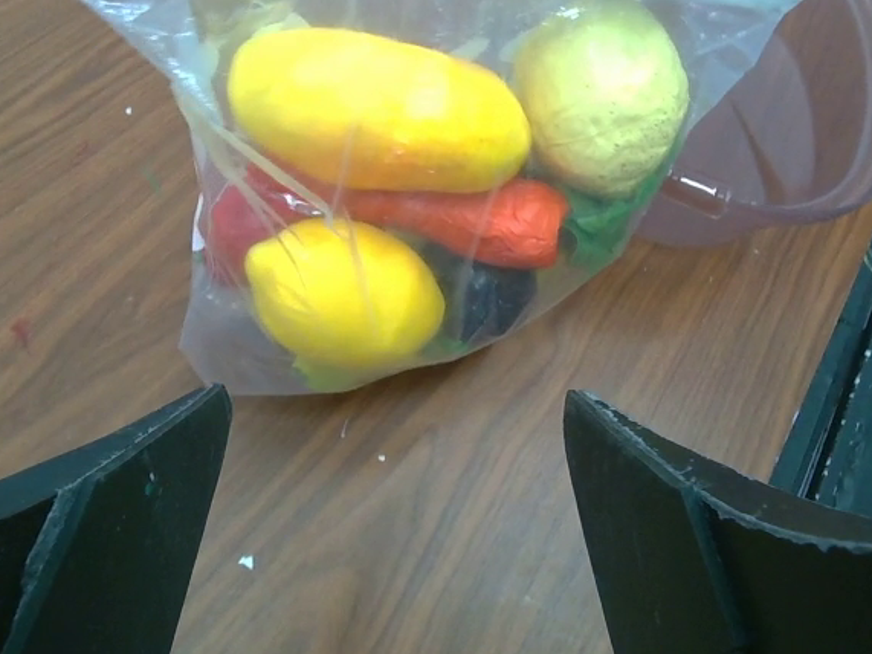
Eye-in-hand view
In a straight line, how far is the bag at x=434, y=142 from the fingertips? 10.0 cm
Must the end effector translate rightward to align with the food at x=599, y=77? yes
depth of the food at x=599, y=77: 22.4 cm
